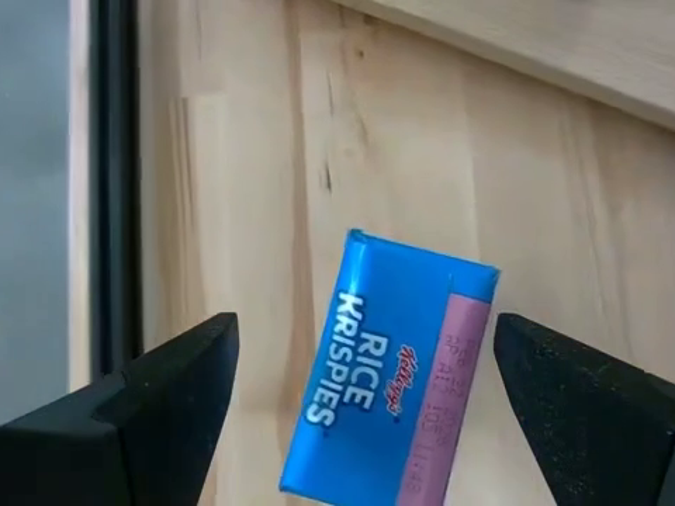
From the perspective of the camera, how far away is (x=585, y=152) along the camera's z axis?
0.754 ft

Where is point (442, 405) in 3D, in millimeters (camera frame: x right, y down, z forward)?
(25, 37, 110)

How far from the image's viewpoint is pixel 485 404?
0.22 meters

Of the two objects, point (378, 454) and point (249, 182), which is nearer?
point (378, 454)

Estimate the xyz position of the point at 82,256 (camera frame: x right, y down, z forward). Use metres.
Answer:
(-0.139, 0.002, 0.245)

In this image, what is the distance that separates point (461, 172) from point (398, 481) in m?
0.17

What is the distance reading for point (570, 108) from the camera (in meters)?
0.23

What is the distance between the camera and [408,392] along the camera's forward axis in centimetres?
11.1

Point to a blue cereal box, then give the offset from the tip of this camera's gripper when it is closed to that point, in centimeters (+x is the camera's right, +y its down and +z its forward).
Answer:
(388,378), offset (0.4, 1.1, 0.2)

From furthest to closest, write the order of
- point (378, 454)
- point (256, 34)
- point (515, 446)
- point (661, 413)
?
point (256, 34), point (515, 446), point (378, 454), point (661, 413)

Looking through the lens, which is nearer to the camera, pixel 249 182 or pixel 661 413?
pixel 661 413

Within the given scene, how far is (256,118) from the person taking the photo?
252mm

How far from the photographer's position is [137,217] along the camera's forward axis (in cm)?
25.2

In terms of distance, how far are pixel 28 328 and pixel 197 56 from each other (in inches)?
7.36

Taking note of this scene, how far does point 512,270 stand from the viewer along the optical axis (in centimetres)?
22.9

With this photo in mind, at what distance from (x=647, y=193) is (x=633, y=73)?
6.3cm

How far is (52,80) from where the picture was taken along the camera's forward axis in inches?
11.13

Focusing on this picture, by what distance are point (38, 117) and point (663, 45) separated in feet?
1.10
